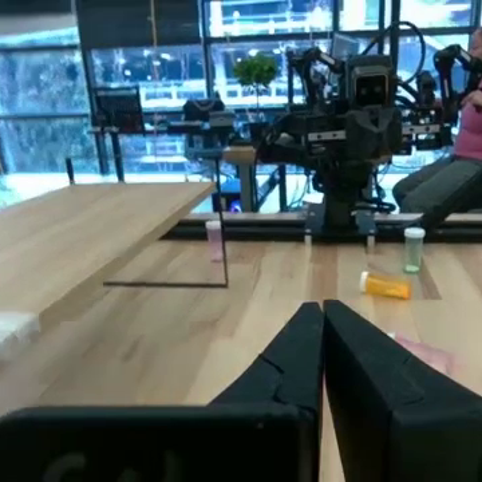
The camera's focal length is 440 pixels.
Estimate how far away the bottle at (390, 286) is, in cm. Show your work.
True span: about 6.2 cm
Edges: (361, 282), (410, 289)
Span in the image = sqrt((410 - 361)^2 + (289 - 282)^2) = 49 px
Depth = focal length * true span / span in the image = 440 * 6.2 / 49 = 55.7 cm
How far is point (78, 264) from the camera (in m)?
0.285
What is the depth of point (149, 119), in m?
4.123
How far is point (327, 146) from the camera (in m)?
0.587
